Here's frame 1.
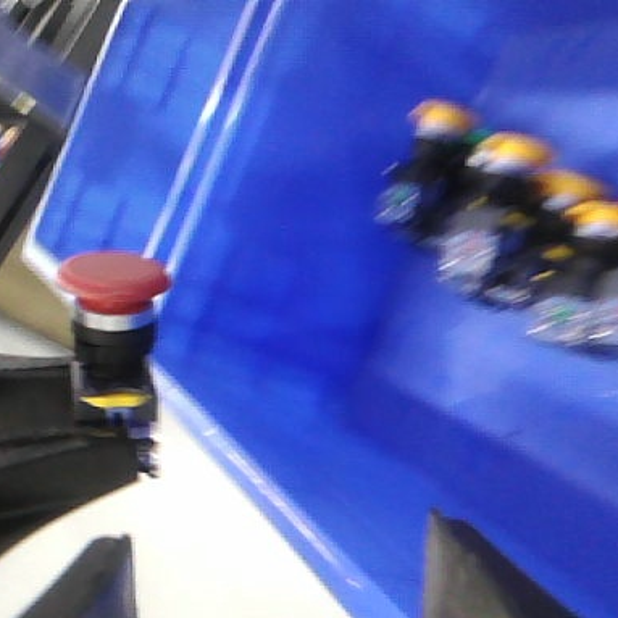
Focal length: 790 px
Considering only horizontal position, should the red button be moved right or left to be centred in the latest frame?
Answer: right
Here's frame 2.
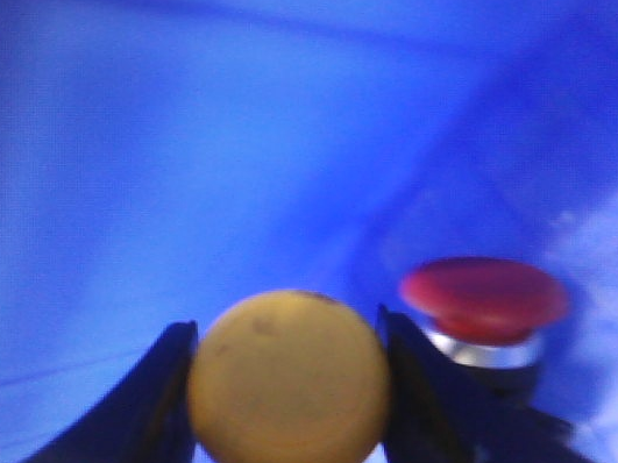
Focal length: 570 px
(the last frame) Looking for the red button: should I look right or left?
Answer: right
